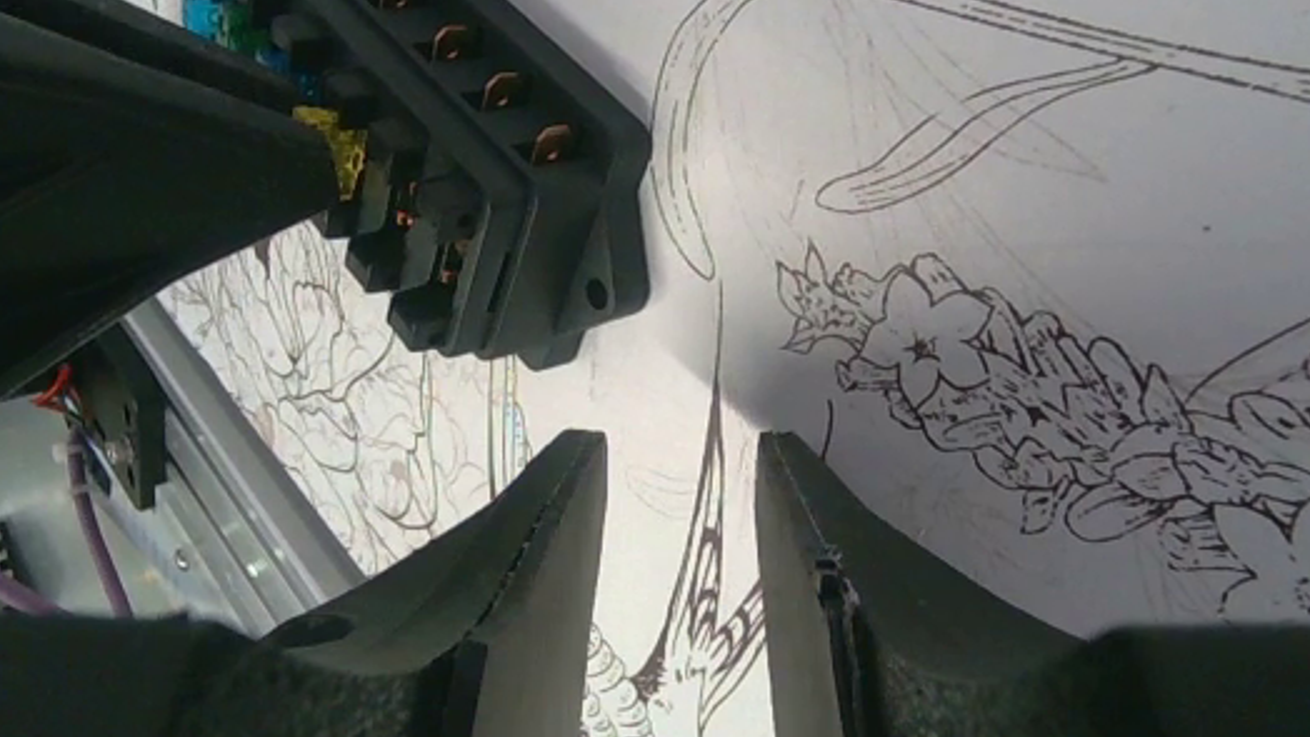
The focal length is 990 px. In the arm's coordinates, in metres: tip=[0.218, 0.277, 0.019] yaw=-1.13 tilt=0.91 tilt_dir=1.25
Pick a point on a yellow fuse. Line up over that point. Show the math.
Yellow fuse: at (346, 141)
Where the gripper would land: (730, 423)
Offset right in the image ≈ -0.055 m
Offset up in the image ≈ 0.043 m
Image right, in the arm's axes = (cos(yaw), sin(yaw)) = (cos(-1.13), sin(-1.13)) = (0.427, -0.904)
Image up, in the arm's axes = (-sin(yaw), cos(yaw)) = (0.904, 0.427)
Move = offset right * image right + offset up * image up = -0.055 * (0.427, -0.904) + 0.043 * (0.904, 0.427) = (0.015, 0.068) m
Target = tip + move = (0.218, 0.277) + (0.015, 0.068) = (0.233, 0.345) m
Distance to move = sqrt(0.015^2 + 0.068^2) = 0.070 m
Lined up already (within 0.02 m)? 0.070 >= 0.02, so no
